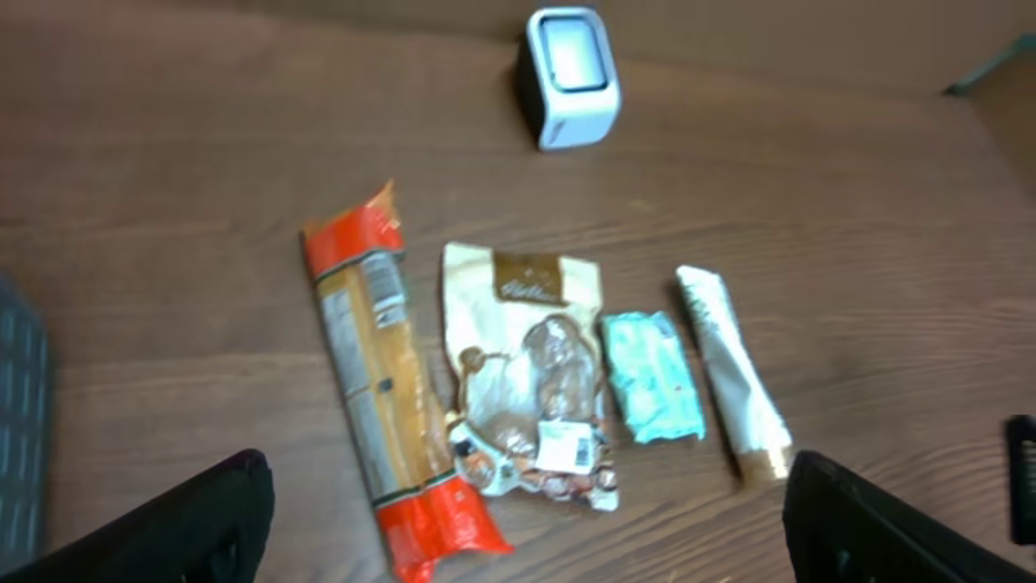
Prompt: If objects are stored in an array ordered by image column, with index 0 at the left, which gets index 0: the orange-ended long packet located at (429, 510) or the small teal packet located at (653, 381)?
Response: the orange-ended long packet

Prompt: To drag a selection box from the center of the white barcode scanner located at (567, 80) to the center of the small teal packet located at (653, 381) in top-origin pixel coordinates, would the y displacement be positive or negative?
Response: positive

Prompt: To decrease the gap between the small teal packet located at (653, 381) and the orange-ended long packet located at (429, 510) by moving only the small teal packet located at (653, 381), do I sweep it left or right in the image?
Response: left

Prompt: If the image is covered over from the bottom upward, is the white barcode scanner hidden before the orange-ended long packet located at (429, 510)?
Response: no

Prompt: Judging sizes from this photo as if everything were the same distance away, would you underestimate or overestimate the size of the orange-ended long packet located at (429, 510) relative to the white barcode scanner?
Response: overestimate

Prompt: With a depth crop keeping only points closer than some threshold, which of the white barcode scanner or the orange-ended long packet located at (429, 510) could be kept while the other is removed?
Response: the orange-ended long packet

